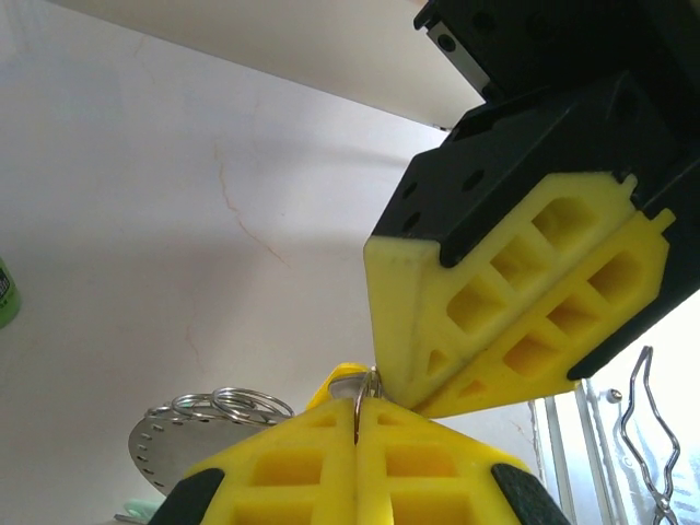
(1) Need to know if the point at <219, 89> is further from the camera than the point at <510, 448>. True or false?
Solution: True
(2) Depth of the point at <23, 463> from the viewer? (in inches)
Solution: 9.0
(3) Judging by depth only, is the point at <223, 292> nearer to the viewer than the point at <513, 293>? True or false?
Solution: False
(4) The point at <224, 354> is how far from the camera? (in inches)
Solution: 11.8
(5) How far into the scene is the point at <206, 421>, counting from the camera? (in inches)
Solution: 4.4
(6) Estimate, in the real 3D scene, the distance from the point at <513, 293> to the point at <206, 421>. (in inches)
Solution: 3.3
